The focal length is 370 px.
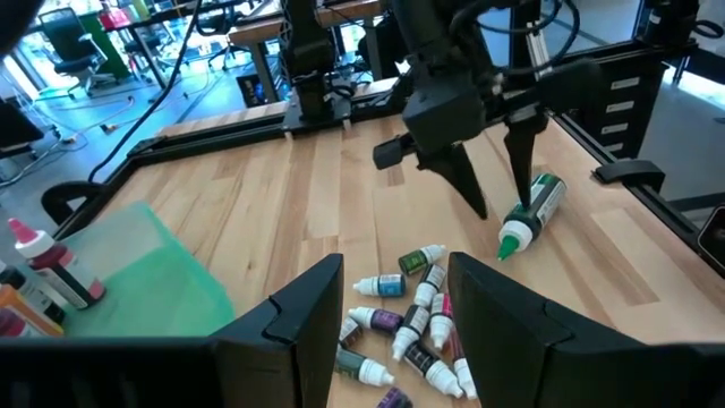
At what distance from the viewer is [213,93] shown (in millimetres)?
3623

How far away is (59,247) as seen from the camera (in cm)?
38.0

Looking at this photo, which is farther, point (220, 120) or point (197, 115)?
point (197, 115)

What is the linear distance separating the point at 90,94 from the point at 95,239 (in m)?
5.363

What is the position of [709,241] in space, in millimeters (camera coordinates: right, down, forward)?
(280, 28, 295)

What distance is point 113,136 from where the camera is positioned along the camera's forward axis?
11.085ft

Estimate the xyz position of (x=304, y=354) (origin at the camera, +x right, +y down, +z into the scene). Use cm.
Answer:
(-1.1, 2.6, 6.4)

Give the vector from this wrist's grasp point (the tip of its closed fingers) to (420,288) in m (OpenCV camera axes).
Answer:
(0.039, 0.052, 0.212)

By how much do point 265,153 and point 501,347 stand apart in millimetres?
603

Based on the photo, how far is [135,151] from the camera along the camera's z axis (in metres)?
0.707

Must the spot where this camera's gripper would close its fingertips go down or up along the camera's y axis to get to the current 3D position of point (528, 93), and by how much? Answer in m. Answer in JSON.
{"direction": "up", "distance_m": 0.105}

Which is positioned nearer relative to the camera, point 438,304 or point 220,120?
point 438,304

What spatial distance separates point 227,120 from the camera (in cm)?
78.1

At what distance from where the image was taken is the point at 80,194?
59.1 cm

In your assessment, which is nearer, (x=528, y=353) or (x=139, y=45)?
(x=528, y=353)

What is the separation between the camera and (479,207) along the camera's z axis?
13.08 inches

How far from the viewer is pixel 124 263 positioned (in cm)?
45.8

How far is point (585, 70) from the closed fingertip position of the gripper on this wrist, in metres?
0.221

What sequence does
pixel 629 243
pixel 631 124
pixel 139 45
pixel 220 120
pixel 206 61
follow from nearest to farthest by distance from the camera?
1. pixel 629 243
2. pixel 631 124
3. pixel 220 120
4. pixel 139 45
5. pixel 206 61

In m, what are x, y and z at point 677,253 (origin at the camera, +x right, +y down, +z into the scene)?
(0.273, 0.040, 0.316)

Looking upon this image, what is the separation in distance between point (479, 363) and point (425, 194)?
0.377 m

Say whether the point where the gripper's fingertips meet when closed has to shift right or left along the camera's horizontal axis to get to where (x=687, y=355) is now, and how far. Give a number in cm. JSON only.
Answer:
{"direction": "right", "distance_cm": 2.1}

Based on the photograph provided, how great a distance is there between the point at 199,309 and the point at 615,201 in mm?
446

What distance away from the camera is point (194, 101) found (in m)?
3.532

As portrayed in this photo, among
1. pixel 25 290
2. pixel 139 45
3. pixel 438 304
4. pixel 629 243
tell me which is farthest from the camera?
pixel 139 45

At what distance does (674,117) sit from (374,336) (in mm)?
2477

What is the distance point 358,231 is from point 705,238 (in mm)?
313
